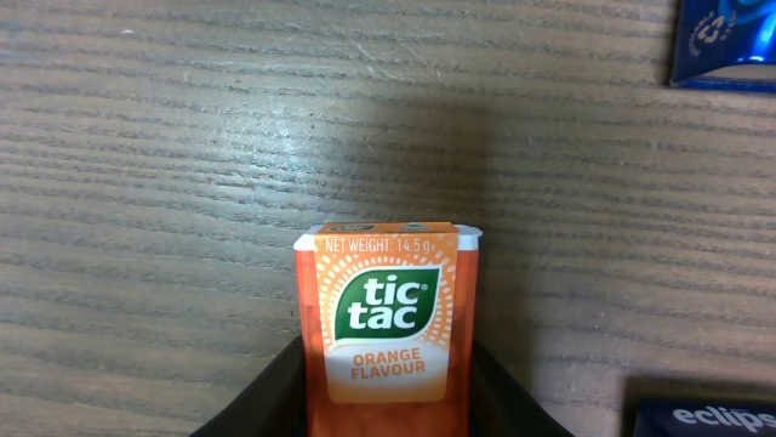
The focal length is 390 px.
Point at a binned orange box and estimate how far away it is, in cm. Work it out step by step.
Location: (386, 273)
Edge pixels: (302, 329), (472, 329)
Apparent span = 472 - 302 = 170 px
True span: about 3.2 cm
Depth = focal length * true span / apparent span = 390 * 3.2 / 170 = 7.3 cm
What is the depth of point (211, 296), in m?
0.09
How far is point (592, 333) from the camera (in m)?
0.10
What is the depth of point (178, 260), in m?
0.09
